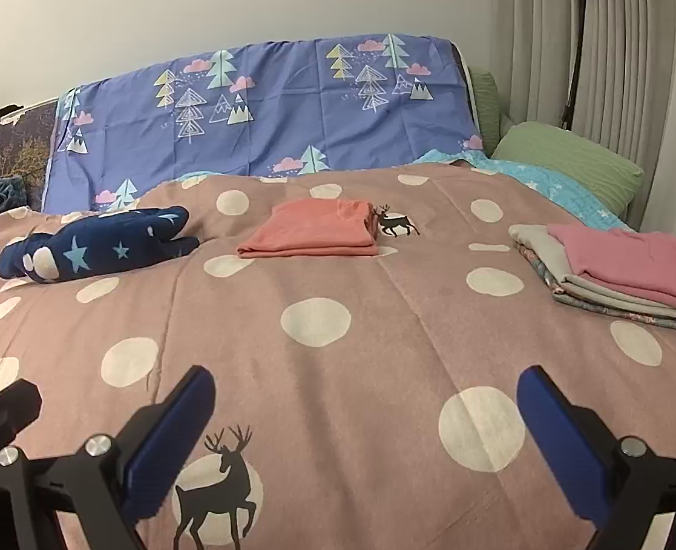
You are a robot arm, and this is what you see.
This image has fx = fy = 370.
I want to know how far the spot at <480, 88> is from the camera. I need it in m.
1.193 m.
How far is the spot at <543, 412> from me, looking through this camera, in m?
0.088 m.
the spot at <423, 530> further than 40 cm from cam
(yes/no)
No.
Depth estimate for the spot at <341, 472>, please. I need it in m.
0.234 m.
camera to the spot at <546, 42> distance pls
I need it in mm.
988 mm.
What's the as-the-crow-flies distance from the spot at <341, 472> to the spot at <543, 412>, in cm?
18.5 cm.
